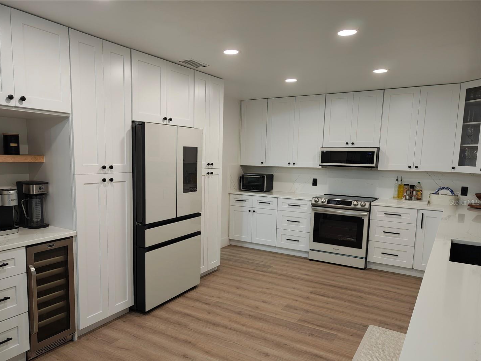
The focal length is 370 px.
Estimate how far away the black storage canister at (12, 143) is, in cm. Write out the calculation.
Edge pixels: (11, 133), (11, 155)
Physical span ≈ 16.3 cm
Apparent span = 155 - 133 = 22 px
Depth = focal length × physical span / apparent span = 370 × 16.3 / 22 = 274.1 cm
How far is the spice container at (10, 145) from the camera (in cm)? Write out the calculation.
Edge pixels: (11, 133), (11, 155)
Physical span ≈ 16.3 cm
Apparent span = 155 - 133 = 22 px
Depth = focal length × physical span / apparent span = 370 × 16.3 / 22 = 274.1 cm
